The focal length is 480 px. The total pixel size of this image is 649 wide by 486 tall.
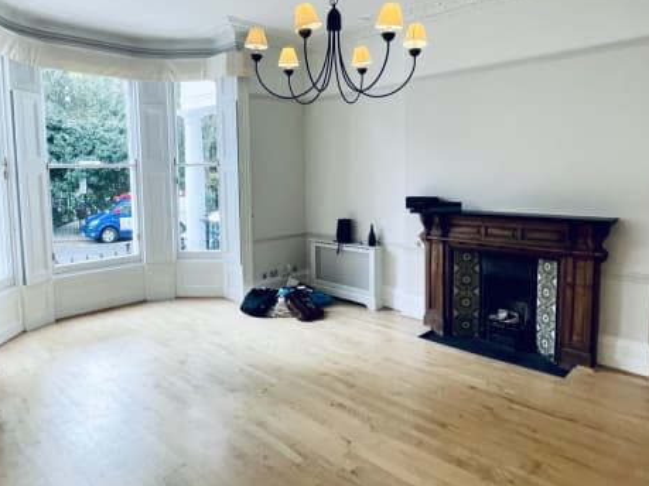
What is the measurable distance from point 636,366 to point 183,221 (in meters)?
4.62

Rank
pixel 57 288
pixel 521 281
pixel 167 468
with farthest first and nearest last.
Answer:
pixel 57 288
pixel 521 281
pixel 167 468

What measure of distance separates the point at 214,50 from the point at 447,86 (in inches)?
104

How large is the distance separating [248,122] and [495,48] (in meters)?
2.67

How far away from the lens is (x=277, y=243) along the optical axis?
19.2ft

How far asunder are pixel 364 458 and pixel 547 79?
3.17 meters

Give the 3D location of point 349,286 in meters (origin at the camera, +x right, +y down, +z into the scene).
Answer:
(0.28, 0.48, 5.58)

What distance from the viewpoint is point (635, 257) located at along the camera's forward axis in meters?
3.63

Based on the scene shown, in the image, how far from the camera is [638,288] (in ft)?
12.0

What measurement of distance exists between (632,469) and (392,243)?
2990 millimetres

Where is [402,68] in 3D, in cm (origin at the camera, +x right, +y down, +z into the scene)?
(77, -177, 474)

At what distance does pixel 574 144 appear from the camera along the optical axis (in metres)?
3.80

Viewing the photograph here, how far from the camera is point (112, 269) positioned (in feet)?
17.4

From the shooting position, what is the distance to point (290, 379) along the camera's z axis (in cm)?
364

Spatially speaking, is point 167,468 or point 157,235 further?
point 157,235

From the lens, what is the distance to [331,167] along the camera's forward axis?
5.72m

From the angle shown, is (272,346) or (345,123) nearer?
(272,346)

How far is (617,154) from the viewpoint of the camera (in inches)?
142

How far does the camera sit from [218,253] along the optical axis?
226 inches

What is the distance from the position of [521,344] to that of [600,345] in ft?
1.87

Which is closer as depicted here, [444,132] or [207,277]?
[444,132]

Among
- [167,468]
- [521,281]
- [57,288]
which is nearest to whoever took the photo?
[167,468]

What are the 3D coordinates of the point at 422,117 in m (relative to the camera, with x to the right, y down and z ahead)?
(0.94, -1.24, 4.65)
